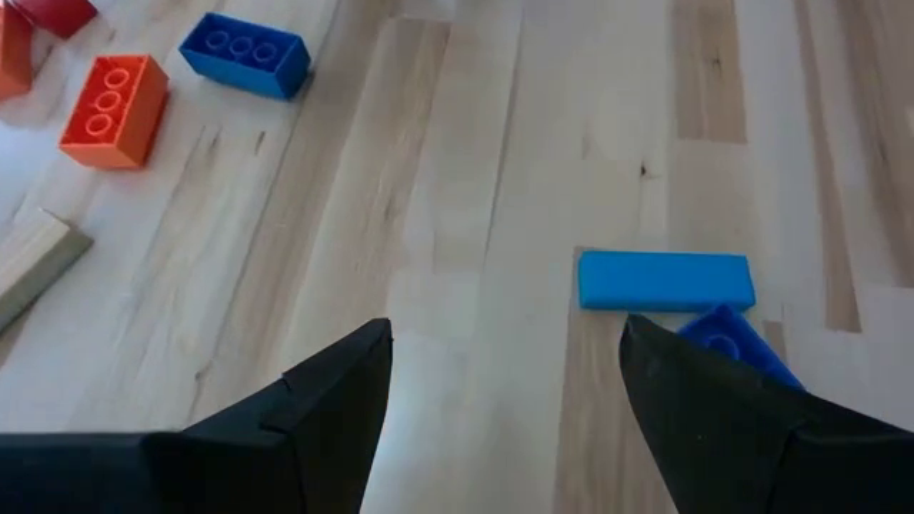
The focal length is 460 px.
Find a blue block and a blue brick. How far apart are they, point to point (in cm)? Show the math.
Blue block: pixel (252, 56), depth ~ 26.6 cm
Blue brick: pixel (721, 333), depth ~ 19.3 cm
Offset across the image ~ 27.4 cm
Depth offset = 26.6 - 19.3 = 7.3 cm
Straight-line distance = sqrt(offset across the image**2 + depth offset**2) = sqrt(27.4**2 + 7.3**2) = 28.4 cm
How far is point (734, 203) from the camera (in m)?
0.239
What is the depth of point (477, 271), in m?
0.228
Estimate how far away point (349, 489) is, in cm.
8.0
